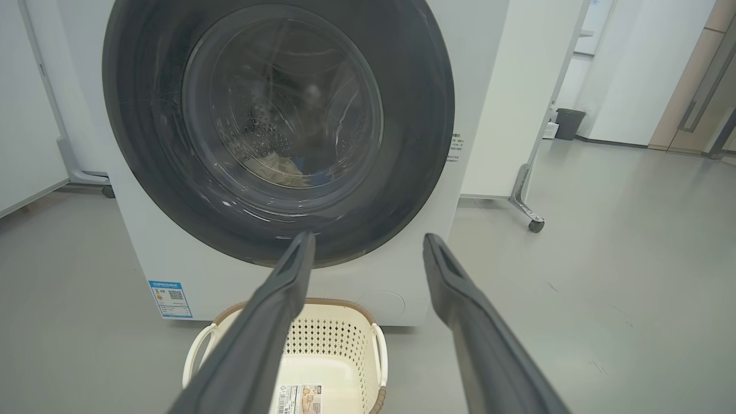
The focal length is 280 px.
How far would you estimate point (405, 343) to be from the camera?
64.0 cm

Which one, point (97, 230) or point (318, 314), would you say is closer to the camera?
point (318, 314)

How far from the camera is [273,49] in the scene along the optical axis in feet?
1.34

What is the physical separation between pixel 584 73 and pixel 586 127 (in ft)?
2.03

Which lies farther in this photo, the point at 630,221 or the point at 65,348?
the point at 630,221

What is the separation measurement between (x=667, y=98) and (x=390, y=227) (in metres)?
4.52

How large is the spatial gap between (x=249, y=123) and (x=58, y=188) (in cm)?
125.1

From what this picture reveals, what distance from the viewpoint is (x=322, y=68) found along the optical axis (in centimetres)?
42.7

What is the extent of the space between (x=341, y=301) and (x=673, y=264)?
1.33 metres

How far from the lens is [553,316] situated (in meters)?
0.75

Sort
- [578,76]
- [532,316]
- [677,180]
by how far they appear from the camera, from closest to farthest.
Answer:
1. [532,316]
2. [677,180]
3. [578,76]

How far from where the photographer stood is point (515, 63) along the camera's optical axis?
1.03m

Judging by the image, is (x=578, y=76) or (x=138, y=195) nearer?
(x=138, y=195)

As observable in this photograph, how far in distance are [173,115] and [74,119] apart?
1119 millimetres

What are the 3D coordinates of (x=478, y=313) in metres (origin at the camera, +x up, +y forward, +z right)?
(-0.029, 0.071, 0.028)

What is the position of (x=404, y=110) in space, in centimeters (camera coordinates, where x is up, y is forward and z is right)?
(12.9, 40.5, 5.4)

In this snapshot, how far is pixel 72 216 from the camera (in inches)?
39.00

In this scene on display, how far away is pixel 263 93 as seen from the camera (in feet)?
1.50

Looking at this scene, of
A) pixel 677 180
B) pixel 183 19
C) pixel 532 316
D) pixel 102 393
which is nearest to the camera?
pixel 183 19

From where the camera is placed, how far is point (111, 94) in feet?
1.15

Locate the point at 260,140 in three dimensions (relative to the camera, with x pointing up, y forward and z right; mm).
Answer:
(106, 499, -188)

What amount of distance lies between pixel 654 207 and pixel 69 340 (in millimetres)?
2488

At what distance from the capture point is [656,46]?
111.41 inches
